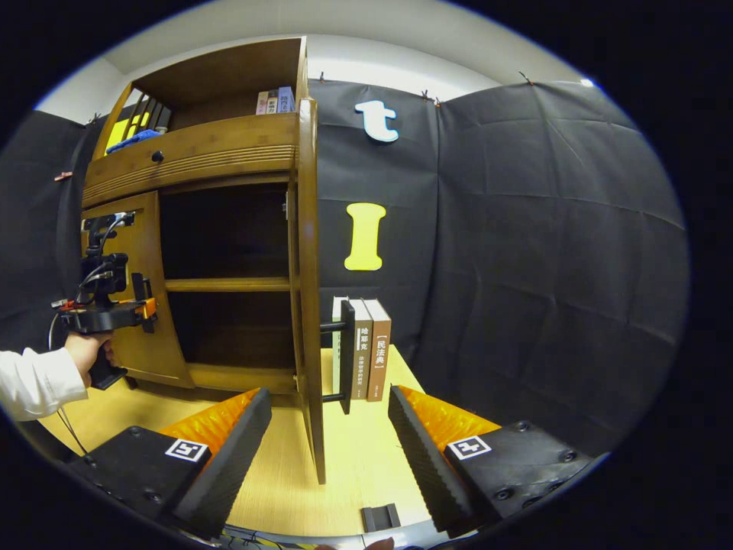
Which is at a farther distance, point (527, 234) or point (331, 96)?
point (331, 96)

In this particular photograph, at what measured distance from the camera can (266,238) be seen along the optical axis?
76.6 centimetres

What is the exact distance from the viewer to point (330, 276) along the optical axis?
103.0 cm

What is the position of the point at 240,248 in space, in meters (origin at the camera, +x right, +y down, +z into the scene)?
(-0.426, -0.105, 0.746)

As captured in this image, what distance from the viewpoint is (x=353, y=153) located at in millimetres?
929

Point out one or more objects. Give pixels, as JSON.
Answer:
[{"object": "table", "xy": [279, 489]}]

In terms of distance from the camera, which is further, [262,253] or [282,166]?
[262,253]

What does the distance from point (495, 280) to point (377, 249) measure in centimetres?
51.9

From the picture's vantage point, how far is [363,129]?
0.92 m

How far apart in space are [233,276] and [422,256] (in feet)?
2.80

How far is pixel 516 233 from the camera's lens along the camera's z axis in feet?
2.51

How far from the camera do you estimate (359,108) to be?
87.4 cm

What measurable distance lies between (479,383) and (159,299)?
3.813 ft

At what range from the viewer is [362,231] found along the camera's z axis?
3.353 ft

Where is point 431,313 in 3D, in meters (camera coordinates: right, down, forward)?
(0.326, 0.214, 1.179)

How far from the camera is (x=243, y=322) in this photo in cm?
80.3

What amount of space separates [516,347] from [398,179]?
0.92 m

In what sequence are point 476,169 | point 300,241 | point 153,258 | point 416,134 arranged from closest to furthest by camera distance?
1. point 300,241
2. point 153,258
3. point 476,169
4. point 416,134
